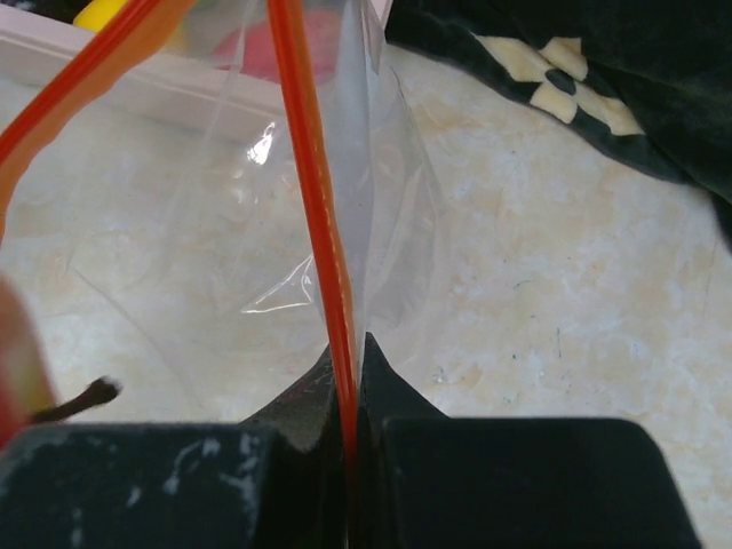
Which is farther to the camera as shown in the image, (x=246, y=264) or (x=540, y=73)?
(x=540, y=73)

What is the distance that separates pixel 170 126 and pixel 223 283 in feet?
0.418

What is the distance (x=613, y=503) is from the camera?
3.1 cm

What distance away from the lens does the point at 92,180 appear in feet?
1.091

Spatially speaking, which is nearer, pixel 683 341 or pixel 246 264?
pixel 246 264

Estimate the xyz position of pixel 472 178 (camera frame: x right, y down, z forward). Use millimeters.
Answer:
(86, -80, 361)

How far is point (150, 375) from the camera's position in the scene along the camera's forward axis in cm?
32.5

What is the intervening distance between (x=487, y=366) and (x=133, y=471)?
1.119 ft

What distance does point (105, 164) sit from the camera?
0.335m

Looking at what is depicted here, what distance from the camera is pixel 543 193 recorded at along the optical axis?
1.201ft

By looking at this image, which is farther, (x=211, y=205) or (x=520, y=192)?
(x=520, y=192)

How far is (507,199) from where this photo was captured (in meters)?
0.363

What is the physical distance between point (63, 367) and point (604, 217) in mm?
434

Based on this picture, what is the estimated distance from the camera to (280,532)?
3.4cm

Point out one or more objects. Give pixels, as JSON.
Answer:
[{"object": "clear bag", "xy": [229, 229]}]

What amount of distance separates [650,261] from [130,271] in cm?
41.3

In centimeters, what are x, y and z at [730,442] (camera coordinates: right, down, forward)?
(29.8, 13.4, 36.3)

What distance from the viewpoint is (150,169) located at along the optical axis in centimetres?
33.7
